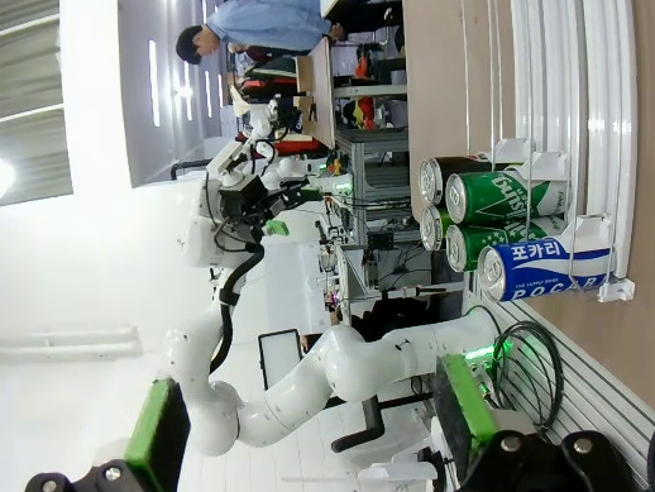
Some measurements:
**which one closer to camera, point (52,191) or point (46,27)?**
Pretty sure it's point (46,27).

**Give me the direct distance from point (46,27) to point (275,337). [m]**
Just about 3.78 m.

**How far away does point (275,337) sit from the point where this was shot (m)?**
It's about 1.40 m away.

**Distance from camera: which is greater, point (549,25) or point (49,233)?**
Point (49,233), by depth.

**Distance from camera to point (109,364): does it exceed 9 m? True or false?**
false

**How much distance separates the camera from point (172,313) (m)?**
About 4.39 m from the camera.

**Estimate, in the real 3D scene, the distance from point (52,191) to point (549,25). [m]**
My estimate is 4.40 m.

